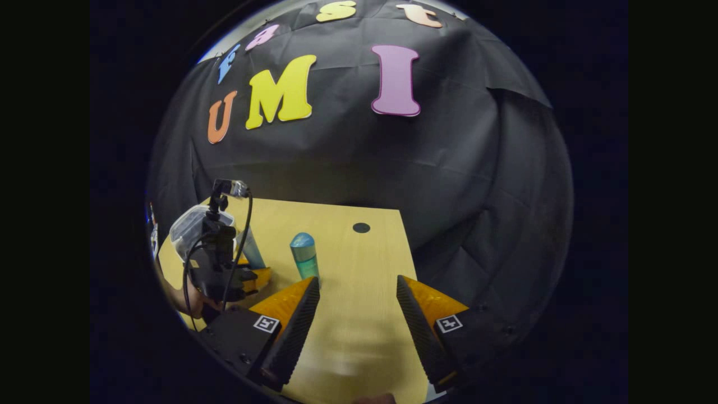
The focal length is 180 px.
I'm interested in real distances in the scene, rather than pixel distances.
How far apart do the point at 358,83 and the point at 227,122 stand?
62.4 cm

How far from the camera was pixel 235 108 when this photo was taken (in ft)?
1.758

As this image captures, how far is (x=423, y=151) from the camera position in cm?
62.6

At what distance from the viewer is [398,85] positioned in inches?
18.97

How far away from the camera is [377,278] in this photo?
437 mm

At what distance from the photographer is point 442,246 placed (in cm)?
88.5

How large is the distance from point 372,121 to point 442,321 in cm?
67.8

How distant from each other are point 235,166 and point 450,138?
94.5 centimetres

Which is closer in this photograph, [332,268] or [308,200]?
[332,268]

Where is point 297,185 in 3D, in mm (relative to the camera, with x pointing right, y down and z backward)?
(-264, -163, -747)

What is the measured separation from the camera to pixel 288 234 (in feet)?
1.915

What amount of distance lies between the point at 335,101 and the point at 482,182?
0.719 meters

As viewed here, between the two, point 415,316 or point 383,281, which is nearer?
point 415,316

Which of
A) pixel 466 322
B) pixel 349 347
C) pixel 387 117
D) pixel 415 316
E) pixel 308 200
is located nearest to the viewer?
pixel 466 322

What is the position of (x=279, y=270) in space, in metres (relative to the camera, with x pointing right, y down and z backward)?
(-0.209, 0.155, -0.436)

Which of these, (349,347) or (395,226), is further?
(395,226)

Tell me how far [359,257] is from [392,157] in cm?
43.1

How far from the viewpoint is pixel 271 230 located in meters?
0.599

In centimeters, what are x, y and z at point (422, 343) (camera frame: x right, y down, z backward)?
(3.5, 7.9, -7.5)

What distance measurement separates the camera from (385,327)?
0.311 m

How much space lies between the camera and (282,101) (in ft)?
1.788

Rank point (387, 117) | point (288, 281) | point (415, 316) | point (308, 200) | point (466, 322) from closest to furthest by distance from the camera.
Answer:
1. point (466, 322)
2. point (415, 316)
3. point (288, 281)
4. point (387, 117)
5. point (308, 200)

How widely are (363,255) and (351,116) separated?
1.760 ft
